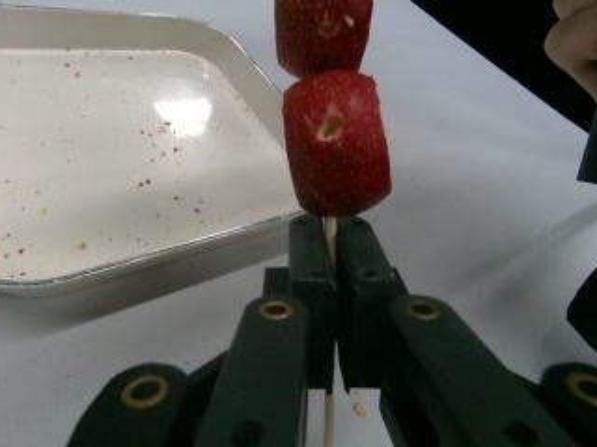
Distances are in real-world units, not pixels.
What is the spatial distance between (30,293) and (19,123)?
0.085 meters

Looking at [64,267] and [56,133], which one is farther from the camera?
[56,133]

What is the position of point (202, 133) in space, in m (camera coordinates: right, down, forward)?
(-0.046, -0.043, 0.193)

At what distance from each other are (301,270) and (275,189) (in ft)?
0.360

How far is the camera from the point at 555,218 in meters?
0.263

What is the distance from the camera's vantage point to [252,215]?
171mm

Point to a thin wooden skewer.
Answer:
(329, 231)

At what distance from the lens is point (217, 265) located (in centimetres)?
15.1

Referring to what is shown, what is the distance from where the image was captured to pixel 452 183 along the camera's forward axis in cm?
24.8

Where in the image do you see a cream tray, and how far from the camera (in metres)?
(10,270), 0.120 metres

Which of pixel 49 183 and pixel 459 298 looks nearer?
pixel 49 183

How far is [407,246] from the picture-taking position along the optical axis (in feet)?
0.643

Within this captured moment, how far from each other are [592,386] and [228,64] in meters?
0.224

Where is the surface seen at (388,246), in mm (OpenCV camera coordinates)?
(42, 11, 191)

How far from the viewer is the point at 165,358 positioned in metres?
0.123

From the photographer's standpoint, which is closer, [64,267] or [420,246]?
[64,267]

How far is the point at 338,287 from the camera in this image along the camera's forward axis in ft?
0.284

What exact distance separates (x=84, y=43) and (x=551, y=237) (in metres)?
0.283

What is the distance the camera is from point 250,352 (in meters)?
0.060
